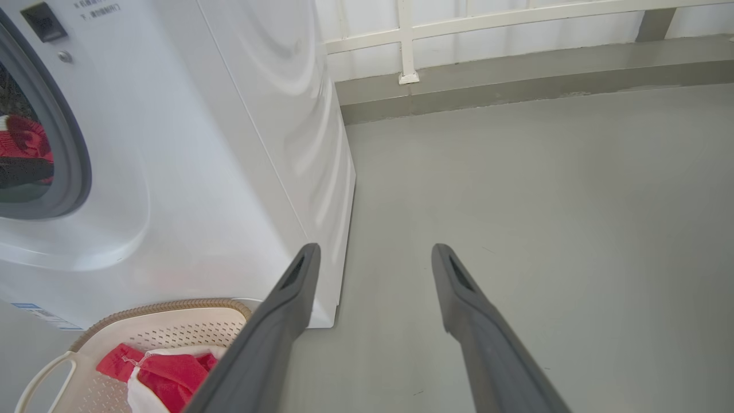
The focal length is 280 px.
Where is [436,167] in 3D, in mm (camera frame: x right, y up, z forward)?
(174, 100, 723)

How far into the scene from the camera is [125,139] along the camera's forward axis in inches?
9.48

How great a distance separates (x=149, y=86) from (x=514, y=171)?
0.682 meters

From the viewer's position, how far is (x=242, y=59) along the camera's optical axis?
0.809ft

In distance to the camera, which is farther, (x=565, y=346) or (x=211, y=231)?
(x=565, y=346)

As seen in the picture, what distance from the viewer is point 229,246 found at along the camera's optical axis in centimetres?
31.2

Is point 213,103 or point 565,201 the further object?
point 565,201

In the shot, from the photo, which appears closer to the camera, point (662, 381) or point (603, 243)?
point (662, 381)

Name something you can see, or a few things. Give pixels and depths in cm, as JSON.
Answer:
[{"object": "machine", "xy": [200, 143], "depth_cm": 22.1}, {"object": "white railing", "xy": [408, 41], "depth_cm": 90.5}]

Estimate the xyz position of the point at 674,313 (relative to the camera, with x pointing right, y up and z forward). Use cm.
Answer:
(43.9, -15.3, 38.4)

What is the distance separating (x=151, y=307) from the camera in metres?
0.394

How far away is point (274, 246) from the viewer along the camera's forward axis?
309mm

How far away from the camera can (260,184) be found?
0.876 ft

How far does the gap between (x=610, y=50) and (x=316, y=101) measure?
3.545 ft

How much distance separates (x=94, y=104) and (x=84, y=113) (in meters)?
0.021

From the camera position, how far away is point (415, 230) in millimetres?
587

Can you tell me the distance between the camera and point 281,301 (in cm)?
7.4

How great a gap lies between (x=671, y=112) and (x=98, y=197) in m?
1.199
